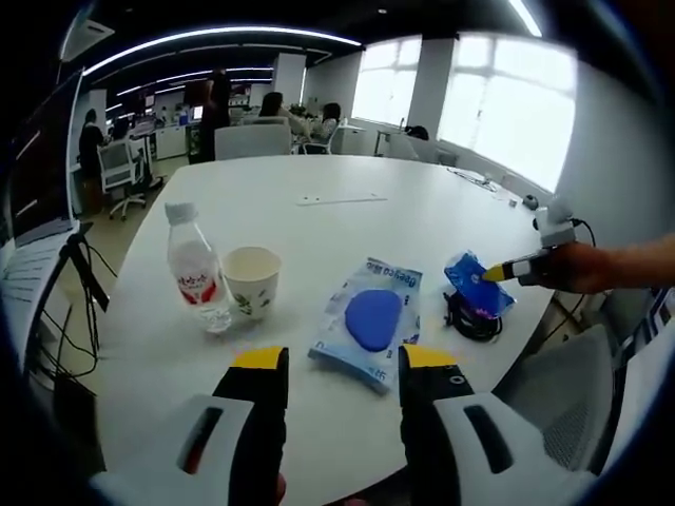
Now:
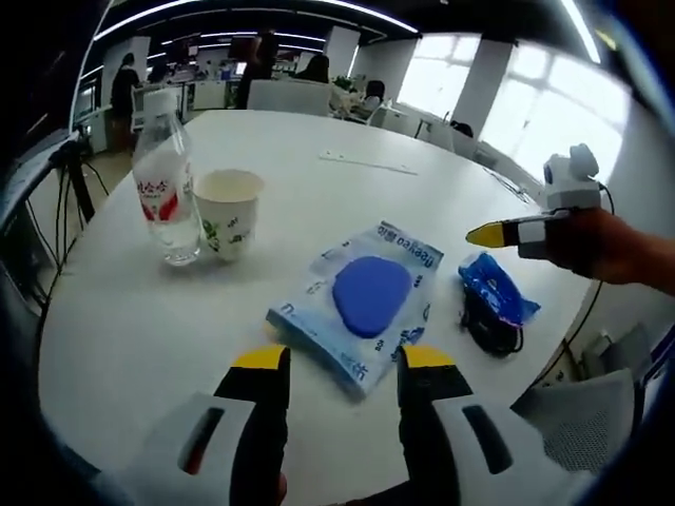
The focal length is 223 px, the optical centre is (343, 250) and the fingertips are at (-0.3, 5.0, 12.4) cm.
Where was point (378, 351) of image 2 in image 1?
[389, 358]
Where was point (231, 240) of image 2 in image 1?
[262, 305]
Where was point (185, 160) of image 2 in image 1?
[215, 255]
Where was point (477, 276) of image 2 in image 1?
[461, 274]
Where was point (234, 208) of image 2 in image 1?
[262, 283]
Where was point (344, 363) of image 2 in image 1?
[370, 372]
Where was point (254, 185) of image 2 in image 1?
[272, 261]
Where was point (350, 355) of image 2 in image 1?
[371, 366]
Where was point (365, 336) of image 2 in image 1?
[377, 350]
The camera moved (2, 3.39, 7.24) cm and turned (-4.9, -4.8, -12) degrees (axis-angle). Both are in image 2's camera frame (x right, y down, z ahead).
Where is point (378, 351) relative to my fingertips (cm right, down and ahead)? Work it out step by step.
In image 1: (389, 358)
Lens distortion: small
With the camera's turn undone = (389, 358) rotated by (4.9, 4.8, 12) degrees = (385, 346)
Parallax in x = 385 - 378 = 7 px, too small to triangulate
Depth ≈ 18.2 cm
Right of the camera ≈ 3.0 cm
Down from the camera ≈ 9.0 cm
Offset = (right, down, depth) - fingertips = (3.0, 9.0, 18.2) - (-0.3, 5.0, 12.4) = (3.3, 4.0, 5.8) cm
Between the fingers? no
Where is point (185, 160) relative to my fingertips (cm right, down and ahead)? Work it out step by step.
In image 1: (215, 255)
Lens distortion: too large to triangulate
Depth ≈ 14.0 cm
Right of the camera ≈ -13.3 cm
Down from the camera ≈ -7.5 cm
Offset = (right, down, depth) - fingertips = (-13.3, -7.5, 14.0) - (-0.3, 5.0, 12.4) = (-13.0, -12.5, 1.6) cm
Between the fingers? no
